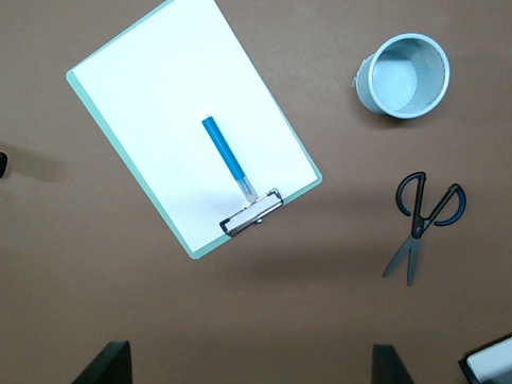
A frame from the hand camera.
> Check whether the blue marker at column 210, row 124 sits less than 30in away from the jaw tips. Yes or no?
Yes.
